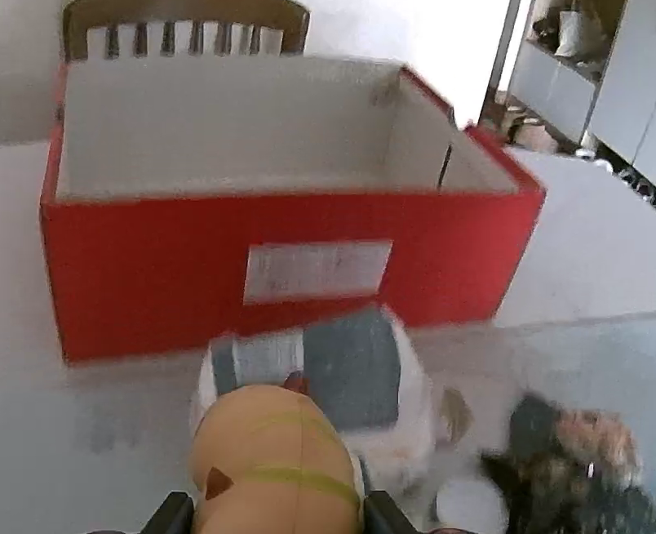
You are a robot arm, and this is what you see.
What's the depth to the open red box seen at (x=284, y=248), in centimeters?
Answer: I'd say 31.5 cm.
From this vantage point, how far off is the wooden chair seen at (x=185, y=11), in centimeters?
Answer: I'd estimate 106.9 cm.
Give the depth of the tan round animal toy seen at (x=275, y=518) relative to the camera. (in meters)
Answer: About 0.123 m from the camera.
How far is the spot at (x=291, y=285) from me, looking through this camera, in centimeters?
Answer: Somewhere near 33.5 cm.
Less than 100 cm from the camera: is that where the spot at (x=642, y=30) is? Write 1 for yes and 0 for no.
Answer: 0
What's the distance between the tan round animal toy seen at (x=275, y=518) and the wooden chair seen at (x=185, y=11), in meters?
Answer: Best guess: 1.119 m.
